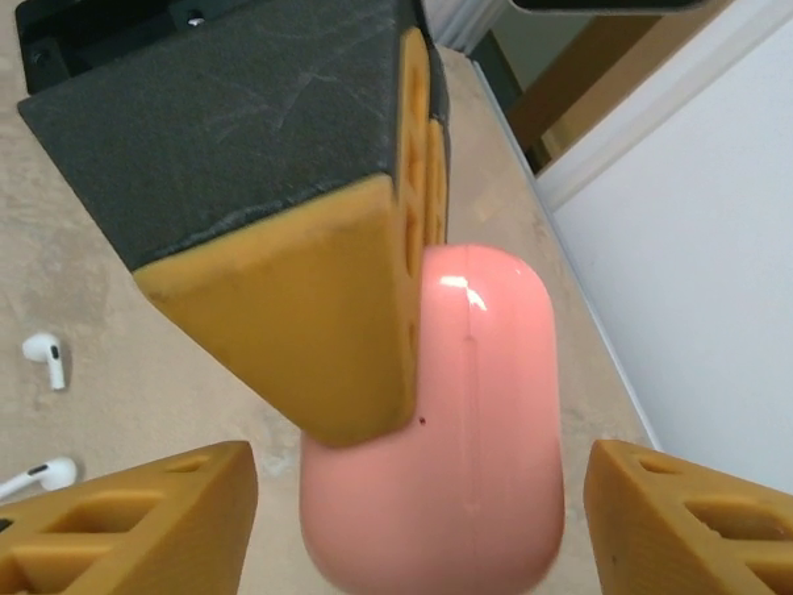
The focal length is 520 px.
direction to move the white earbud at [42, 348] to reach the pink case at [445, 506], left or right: right
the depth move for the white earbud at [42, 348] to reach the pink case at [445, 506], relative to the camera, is closer
